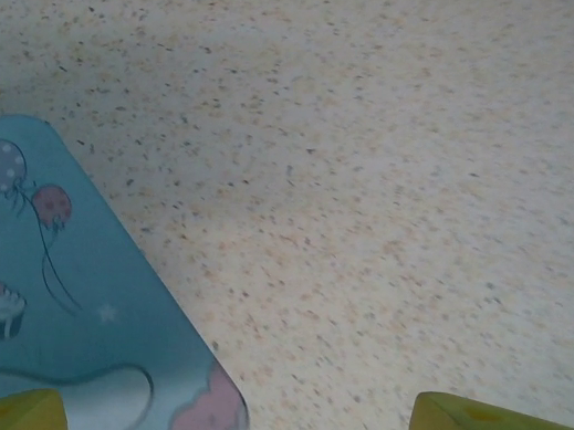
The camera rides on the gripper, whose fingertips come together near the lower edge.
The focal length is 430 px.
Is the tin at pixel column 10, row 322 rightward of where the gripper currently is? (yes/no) No.
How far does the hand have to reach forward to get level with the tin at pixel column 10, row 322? 3 centimetres.
